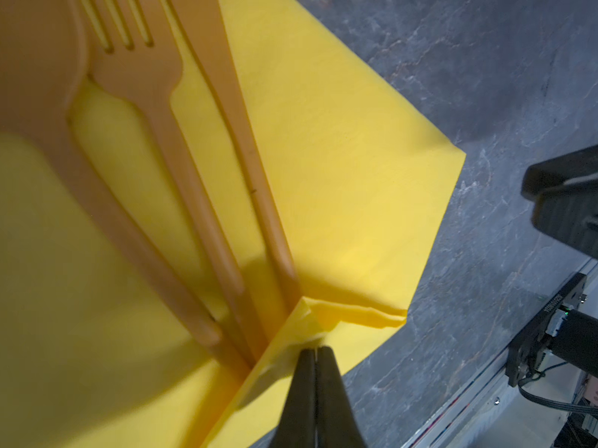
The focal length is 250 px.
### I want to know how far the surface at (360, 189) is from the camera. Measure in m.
0.117 m

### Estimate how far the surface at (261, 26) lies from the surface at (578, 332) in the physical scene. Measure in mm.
444 mm

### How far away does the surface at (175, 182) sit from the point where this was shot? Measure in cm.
8.1 cm

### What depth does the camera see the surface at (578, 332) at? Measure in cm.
28.8 cm

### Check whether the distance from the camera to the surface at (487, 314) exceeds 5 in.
yes

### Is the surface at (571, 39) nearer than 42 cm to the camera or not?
yes

